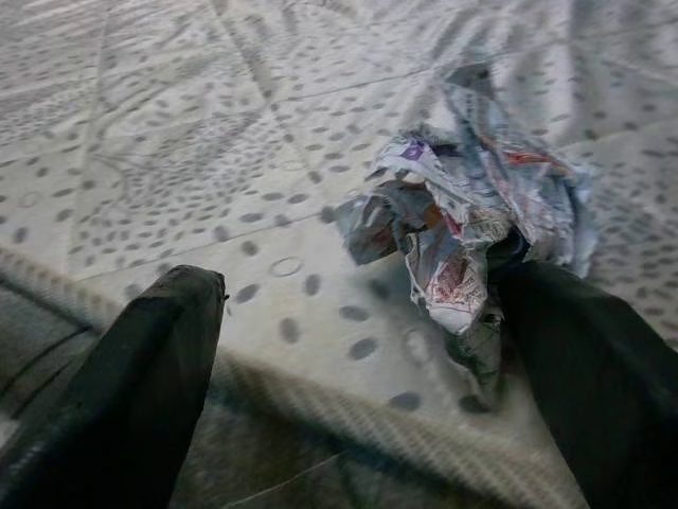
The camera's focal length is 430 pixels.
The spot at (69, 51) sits 33 cm from the camera.
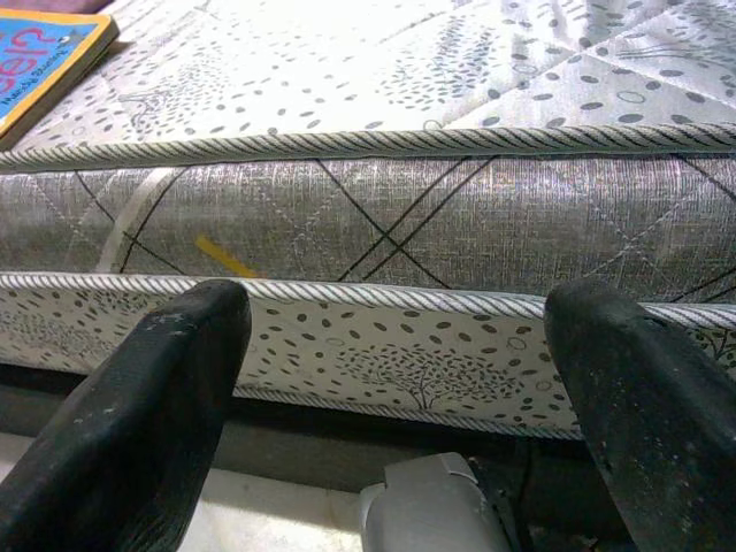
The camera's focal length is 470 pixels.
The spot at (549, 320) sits 10 cm from the camera.
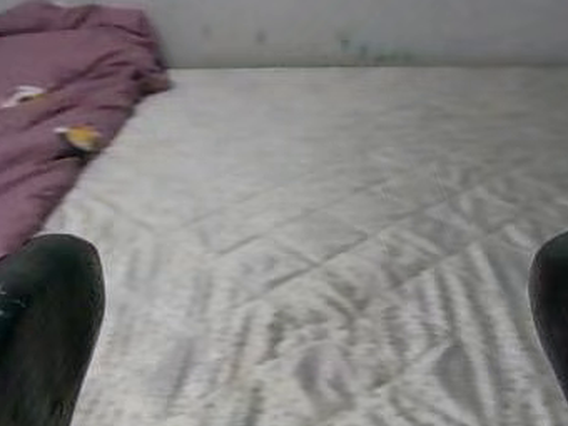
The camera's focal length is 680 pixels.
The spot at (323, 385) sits 63 cm from the camera.
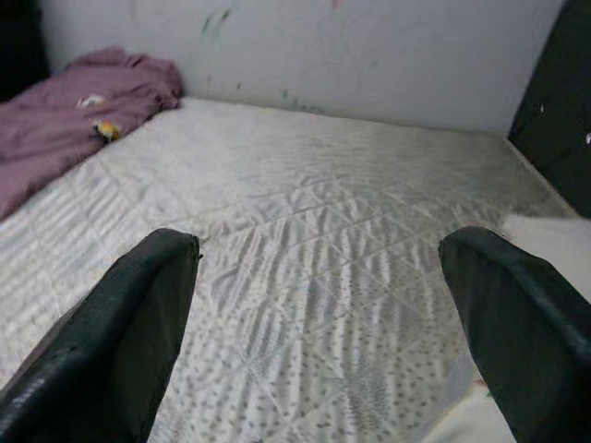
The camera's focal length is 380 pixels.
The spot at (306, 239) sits 77 cm from the camera.
